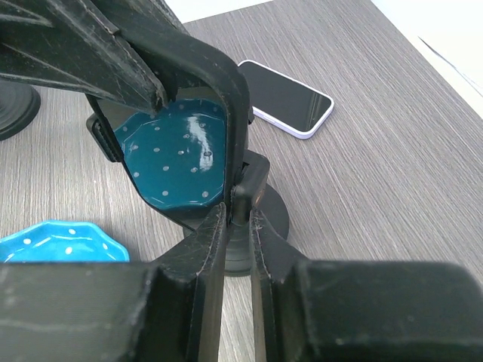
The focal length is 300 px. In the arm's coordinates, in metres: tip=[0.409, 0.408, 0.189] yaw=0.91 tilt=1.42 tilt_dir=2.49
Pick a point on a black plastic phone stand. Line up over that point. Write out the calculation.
Black plastic phone stand: pixel (19, 98)
Where the gripper would land: (237, 216)
Gap right in the picture ≈ -0.328 m
Gap up in the picture ≈ 0.258 m
Picture right, in the arm's axes = (cos(yaw), sin(yaw)) = (cos(0.91), sin(0.91)) = (0.614, 0.790)
Picture up, in the arm's axes = (-sin(yaw), cos(yaw)) = (-0.790, 0.614)
Move = gap right × picture right + gap up × picture up = -0.328 × (0.614, 0.790) + 0.258 × (-0.790, 0.614) = (-0.405, -0.101) m
New position = tip + move = (0.409, 0.408) + (-0.405, -0.101) = (0.004, 0.307) m
Distance to move = √((-0.405)² + (-0.101)²) = 0.417 m
Already lined up (within 0.02 m)? 0.417 ≥ 0.02, so no
